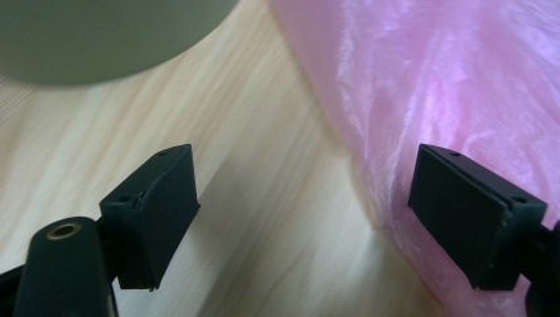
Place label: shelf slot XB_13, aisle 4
Is the point at (295, 86) nearer the camera than the point at (361, 108) is? Answer yes or no. no
What's the range from the camera to the point at (456, 241), in centimeters? 7.6
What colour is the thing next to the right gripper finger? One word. Pink
Can you see whether the point at (322, 122) or the point at (204, 295) is farther from the camera? point at (322, 122)
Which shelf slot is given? The shelf slot is XB_13.
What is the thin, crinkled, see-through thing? pink plastic bag
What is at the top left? It is part of a smooth, rounded, grey-green object.
Which one is deeper in the image, the bag at (451, 86) or the point at (251, 78)? point at (251, 78)
